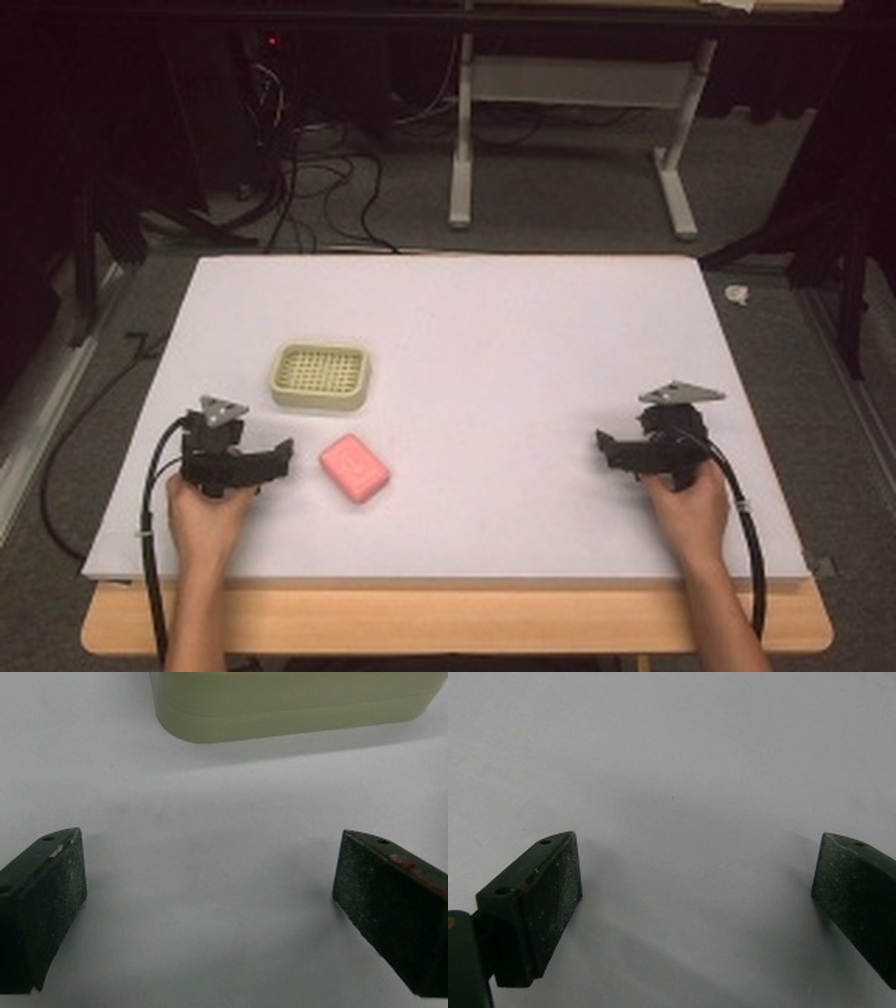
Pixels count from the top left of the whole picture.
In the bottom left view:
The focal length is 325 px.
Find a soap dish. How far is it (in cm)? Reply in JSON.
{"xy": [302, 695], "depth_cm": 11.9}
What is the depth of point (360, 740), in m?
0.135
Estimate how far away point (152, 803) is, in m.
0.119
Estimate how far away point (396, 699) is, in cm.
12.8
